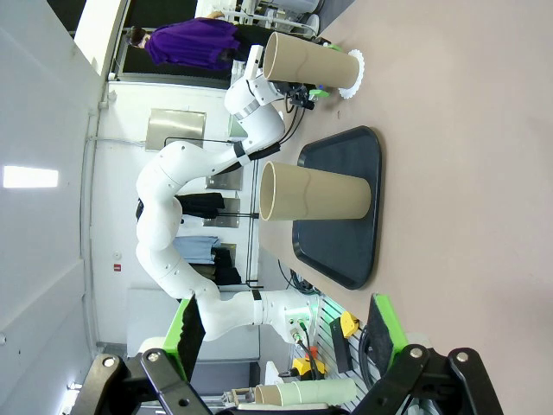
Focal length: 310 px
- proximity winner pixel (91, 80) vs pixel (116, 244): Pixel (91, 80).
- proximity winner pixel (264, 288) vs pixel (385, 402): Pixel (385, 402).
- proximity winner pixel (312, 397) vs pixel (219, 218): Pixel (312, 397).
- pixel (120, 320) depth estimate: 3.88 m.
